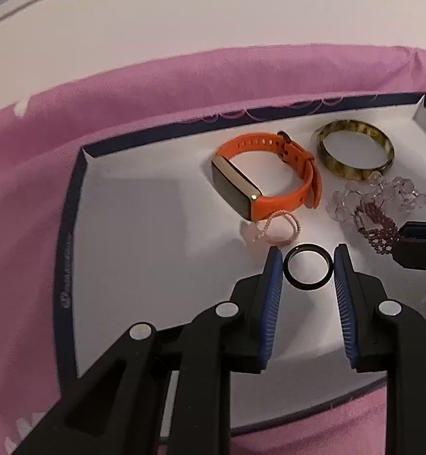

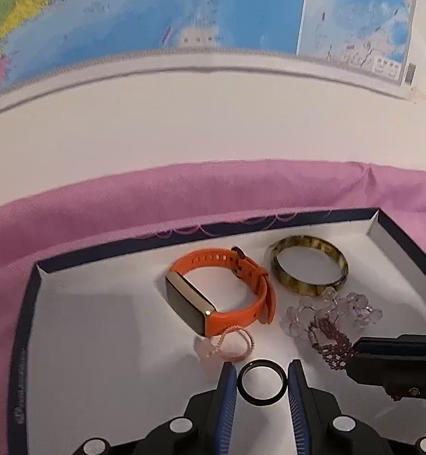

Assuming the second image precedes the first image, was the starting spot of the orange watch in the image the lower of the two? yes
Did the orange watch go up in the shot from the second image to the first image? yes
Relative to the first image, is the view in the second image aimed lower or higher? higher
